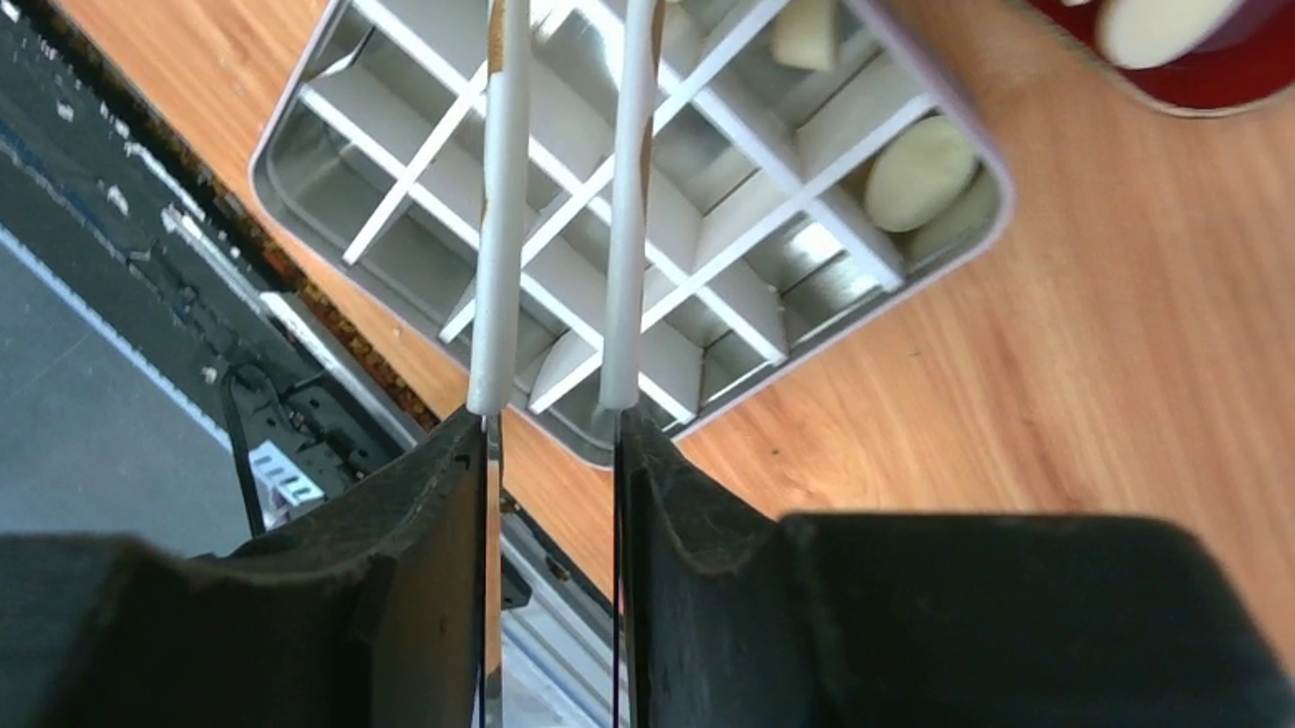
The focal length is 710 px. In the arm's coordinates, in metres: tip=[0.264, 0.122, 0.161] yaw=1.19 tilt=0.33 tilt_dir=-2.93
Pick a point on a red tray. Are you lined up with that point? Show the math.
Red tray: at (1234, 73)
Where the gripper would land: (643, 165)
Error right in the image ≈ 0.166 m
Error up in the image ≈ 0.042 m
Image right, in the arm's axes = (cos(yaw), sin(yaw)) = (cos(1.19), sin(1.19)) = (0.372, 0.928)
Image up, in the arm's axes = (-sin(yaw), cos(yaw)) = (-0.928, 0.372)
Move = error right * image right + error up * image up = 0.166 * (0.372, 0.928) + 0.042 * (-0.928, 0.372) = (0.023, 0.170) m
New position = tip + move = (0.264, 0.122) + (0.023, 0.170) = (0.287, 0.292) m
Distance to move = sqrt(0.023^2 + 0.170^2) = 0.172 m
Lined up (within 0.02 m)? 0.172 >= 0.02, so no
